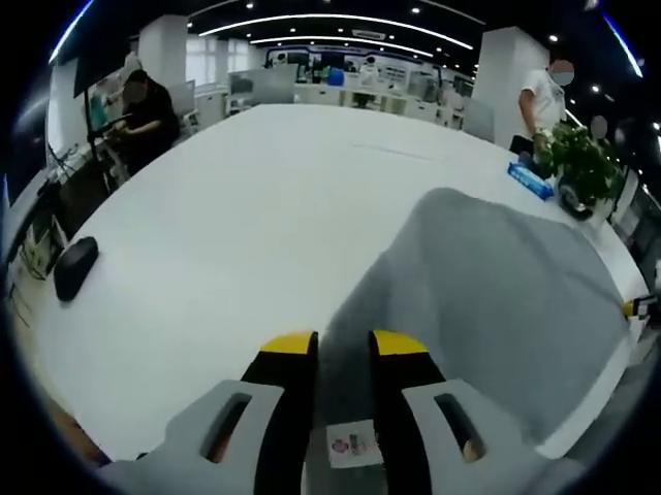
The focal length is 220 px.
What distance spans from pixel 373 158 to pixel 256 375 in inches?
15.56

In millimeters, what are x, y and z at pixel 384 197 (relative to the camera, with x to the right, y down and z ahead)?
(60, -55, 282)

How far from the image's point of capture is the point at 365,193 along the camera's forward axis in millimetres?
285

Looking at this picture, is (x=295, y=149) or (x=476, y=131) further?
(x=476, y=131)

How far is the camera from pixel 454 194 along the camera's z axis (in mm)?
319

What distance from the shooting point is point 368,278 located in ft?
0.590

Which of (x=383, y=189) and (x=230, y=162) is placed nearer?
(x=383, y=189)

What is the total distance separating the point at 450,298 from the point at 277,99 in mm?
2336

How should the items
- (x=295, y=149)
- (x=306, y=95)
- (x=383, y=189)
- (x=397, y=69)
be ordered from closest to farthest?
(x=383, y=189) < (x=295, y=149) < (x=306, y=95) < (x=397, y=69)

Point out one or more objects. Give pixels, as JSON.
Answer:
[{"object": "dark mouse", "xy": [73, 268]}]

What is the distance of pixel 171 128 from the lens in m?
1.215

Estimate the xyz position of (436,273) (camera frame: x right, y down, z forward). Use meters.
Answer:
(0.085, 0.031, 0.178)

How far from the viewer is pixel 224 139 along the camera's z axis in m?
0.440

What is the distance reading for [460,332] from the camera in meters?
0.132

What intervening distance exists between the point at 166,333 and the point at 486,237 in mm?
353

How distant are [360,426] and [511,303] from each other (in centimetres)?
17.1

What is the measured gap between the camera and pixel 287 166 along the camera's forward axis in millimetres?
330

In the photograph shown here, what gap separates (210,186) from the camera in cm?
27.1
